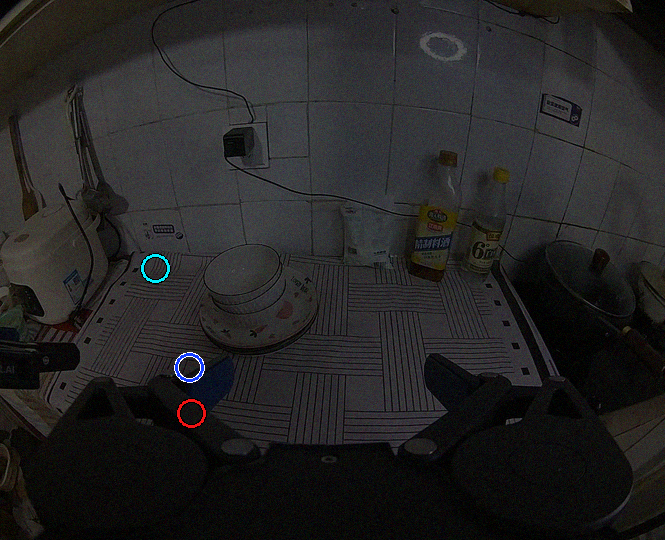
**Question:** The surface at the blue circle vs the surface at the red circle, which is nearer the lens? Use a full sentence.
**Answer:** Comparing how far the surface at the blue circle and the surface at the red circle are from the camera, the nearer is the surface at the red circle.

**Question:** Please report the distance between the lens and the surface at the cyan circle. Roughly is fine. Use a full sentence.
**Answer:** From where the picture was taken, the surface at the cyan circle is about 0.64 metres away.

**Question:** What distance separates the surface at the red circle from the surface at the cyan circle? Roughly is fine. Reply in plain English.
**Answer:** Straight-line distance, the surface at the red circle to the surface at the cyan circle: 0.68 metres.

